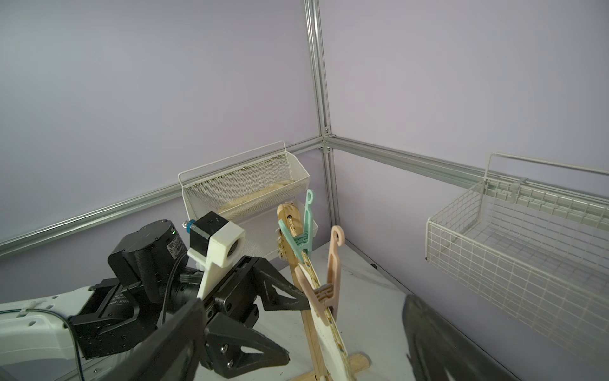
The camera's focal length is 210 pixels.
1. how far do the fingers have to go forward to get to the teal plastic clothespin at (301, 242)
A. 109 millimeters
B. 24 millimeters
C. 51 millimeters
A
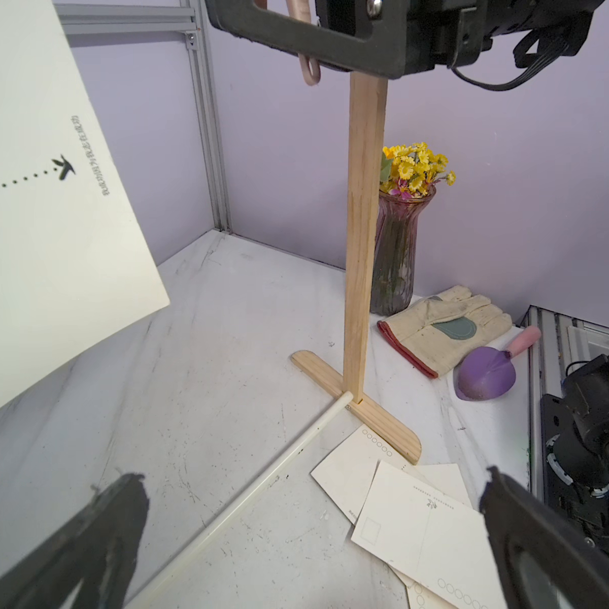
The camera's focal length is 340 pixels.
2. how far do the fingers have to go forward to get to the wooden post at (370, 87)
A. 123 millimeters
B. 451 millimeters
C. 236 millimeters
C
